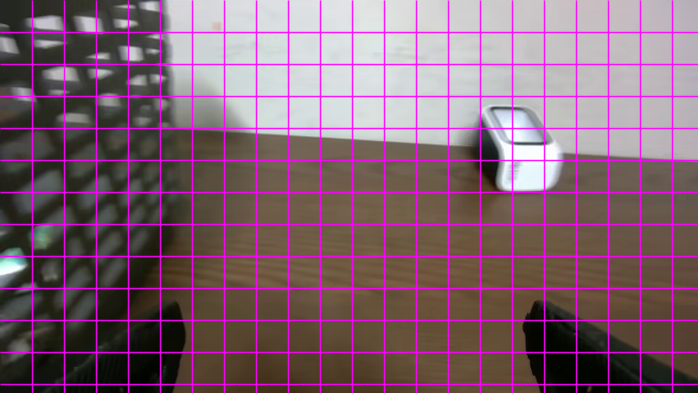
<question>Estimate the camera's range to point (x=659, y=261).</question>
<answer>approximately 38.1 centimetres</answer>
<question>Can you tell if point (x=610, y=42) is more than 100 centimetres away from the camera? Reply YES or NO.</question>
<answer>NO</answer>
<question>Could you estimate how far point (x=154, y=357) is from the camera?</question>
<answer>approximately 8.4 centimetres</answer>
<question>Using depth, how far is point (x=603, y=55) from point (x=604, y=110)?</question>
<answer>approximately 9.4 centimetres</answer>
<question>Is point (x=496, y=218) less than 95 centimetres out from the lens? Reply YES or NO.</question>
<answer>YES</answer>
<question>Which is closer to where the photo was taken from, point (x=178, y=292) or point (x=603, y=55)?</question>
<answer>point (x=178, y=292)</answer>
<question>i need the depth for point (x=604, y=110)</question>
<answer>approximately 58.3 centimetres</answer>
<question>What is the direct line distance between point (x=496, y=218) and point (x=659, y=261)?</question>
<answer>approximately 17.1 centimetres</answer>
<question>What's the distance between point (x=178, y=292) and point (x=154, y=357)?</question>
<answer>approximately 25.2 centimetres</answer>
